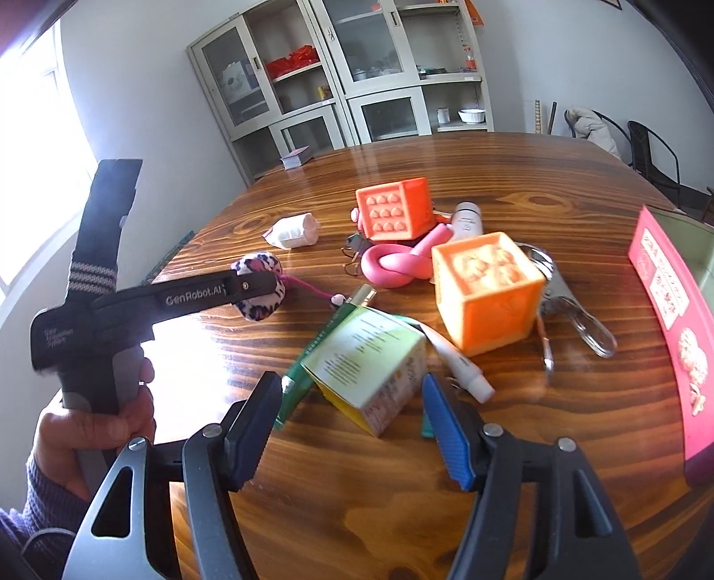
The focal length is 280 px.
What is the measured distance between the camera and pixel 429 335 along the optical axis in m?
0.163

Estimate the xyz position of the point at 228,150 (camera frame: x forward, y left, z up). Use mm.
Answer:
(1528, 837, 1055)

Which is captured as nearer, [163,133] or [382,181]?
[382,181]

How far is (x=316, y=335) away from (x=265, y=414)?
0.386ft

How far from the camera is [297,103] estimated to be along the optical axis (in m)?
1.512

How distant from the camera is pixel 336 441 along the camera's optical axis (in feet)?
0.487

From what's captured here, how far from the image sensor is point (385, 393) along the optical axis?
0.127 metres

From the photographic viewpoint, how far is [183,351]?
9.89 inches

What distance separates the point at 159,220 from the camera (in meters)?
1.154

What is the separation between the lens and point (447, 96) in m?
1.306

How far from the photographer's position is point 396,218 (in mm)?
237

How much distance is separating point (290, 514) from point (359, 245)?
0.217 meters

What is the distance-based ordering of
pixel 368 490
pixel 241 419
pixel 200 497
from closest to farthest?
pixel 200 497 → pixel 241 419 → pixel 368 490

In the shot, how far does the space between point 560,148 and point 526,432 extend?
0.612 m

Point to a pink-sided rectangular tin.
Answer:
(669, 312)

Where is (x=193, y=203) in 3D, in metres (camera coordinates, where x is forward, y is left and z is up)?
(1.354, 0.926, 0.596)

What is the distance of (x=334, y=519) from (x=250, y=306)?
161mm

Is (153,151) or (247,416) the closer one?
(247,416)
